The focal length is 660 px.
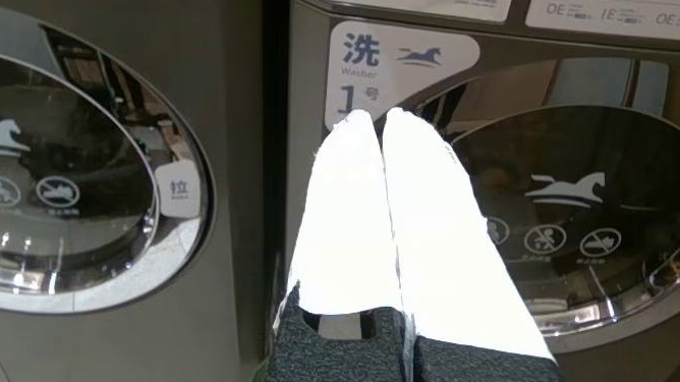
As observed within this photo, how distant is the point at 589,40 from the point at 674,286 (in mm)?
473

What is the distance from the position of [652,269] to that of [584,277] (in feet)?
0.305

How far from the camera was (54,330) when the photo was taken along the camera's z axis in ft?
3.579

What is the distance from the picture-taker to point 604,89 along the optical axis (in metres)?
0.705

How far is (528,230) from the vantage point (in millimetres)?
887

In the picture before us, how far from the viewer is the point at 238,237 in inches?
37.81

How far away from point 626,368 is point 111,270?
0.844 meters

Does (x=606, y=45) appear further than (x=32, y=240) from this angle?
No

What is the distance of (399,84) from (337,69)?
6.8 cm

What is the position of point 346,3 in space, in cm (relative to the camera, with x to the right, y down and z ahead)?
(0.6, -18.5, 64.8)

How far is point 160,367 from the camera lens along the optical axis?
3.898ft

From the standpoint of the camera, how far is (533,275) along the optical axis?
37.54 inches

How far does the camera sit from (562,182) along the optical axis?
82.4cm

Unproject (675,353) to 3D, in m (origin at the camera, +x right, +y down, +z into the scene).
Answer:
(0.547, 0.265, 1.104)

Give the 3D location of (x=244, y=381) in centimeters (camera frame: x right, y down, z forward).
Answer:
(-17.5, 34.9, 123.7)

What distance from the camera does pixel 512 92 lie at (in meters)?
0.714

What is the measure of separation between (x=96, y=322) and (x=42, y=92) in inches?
18.17

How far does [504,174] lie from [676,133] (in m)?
0.197

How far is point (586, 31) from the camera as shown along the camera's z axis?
0.643m

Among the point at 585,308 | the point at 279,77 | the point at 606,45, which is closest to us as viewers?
the point at 606,45

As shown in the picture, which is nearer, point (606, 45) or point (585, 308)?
point (606, 45)

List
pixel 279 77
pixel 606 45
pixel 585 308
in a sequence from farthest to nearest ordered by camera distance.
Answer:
pixel 585 308 → pixel 279 77 → pixel 606 45

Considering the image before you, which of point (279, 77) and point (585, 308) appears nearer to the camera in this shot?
point (279, 77)
